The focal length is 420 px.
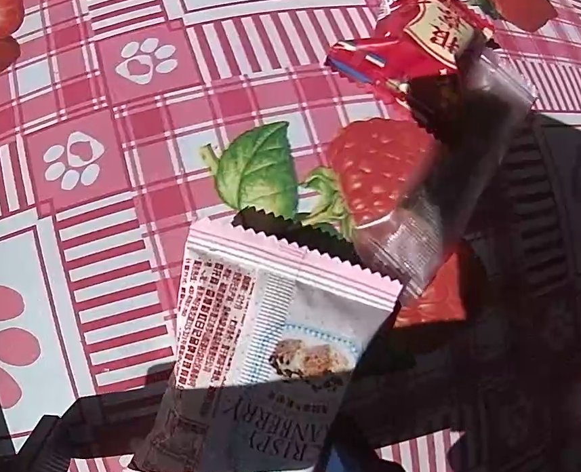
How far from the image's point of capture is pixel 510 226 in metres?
0.136

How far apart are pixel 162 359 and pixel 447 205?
0.313ft

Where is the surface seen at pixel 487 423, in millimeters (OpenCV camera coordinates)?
(73, 60, 125)

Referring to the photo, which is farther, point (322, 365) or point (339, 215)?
point (339, 215)

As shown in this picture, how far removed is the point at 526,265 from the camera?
13.6 centimetres

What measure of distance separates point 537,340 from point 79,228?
6.32 inches

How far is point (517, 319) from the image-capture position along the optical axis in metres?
0.132

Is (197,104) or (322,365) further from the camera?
(197,104)

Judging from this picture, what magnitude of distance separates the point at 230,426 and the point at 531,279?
11.8cm

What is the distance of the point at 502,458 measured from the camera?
0.125 metres

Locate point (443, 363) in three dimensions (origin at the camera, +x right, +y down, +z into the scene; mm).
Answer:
(51, 38, 124)

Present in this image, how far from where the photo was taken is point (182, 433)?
3.75 inches

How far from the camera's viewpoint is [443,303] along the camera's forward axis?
0.127 metres

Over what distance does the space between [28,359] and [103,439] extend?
33 millimetres

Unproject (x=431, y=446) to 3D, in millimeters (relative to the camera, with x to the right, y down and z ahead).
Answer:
(50, 65, 120)

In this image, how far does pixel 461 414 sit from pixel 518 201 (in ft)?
0.255

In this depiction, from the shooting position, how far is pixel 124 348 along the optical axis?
10.7 cm

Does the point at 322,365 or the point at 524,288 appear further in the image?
the point at 524,288

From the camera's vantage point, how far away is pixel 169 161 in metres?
0.117

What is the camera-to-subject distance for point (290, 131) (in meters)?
0.125
